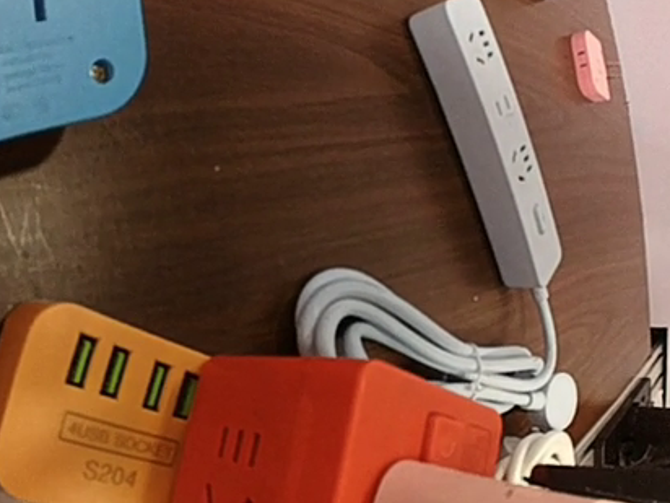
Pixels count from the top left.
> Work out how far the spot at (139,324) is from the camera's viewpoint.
Close to 16.3 cm.
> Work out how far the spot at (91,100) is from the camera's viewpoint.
Close to 11.5 cm.
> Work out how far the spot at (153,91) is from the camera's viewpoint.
Close to 17.2 cm.
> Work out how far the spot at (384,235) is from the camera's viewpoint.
Close to 24.9 cm.
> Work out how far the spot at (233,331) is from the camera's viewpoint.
Close to 18.8 cm.
